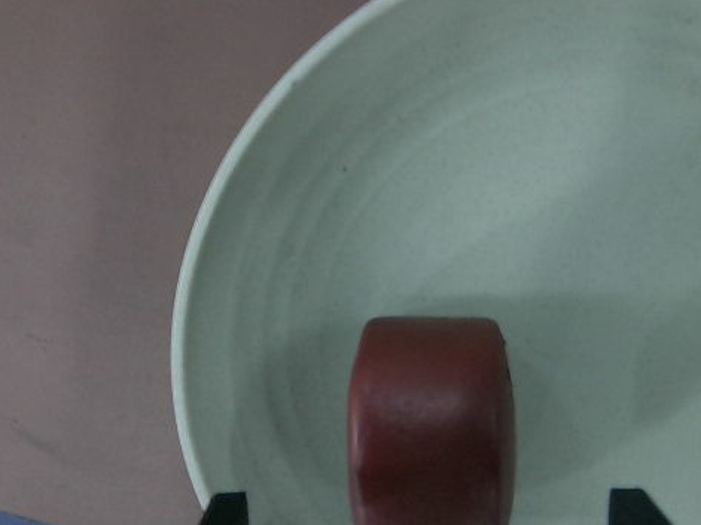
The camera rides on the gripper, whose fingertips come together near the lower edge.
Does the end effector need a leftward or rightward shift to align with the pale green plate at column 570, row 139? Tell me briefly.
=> Right.
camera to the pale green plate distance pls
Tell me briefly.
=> 16.4 cm from the camera.
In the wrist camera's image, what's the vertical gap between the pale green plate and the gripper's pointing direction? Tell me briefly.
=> 8.8 cm up in the wrist view.
